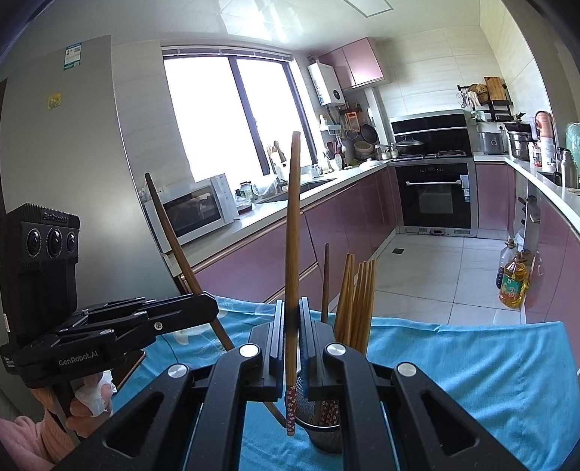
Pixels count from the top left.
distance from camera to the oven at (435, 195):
1.898 metres
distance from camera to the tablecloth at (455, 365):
0.223 metres
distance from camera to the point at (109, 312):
0.125 metres
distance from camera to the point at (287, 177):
1.805 metres
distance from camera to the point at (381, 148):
2.409 metres
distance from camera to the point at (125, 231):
0.549 metres
